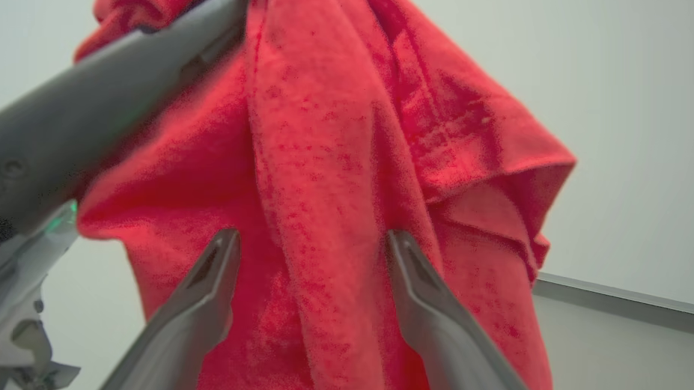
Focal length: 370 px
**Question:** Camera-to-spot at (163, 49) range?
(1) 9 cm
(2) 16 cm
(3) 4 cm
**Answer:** 1

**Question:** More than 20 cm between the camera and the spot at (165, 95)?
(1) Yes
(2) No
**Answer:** 2

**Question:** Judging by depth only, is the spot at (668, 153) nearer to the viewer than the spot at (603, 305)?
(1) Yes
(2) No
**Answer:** 1

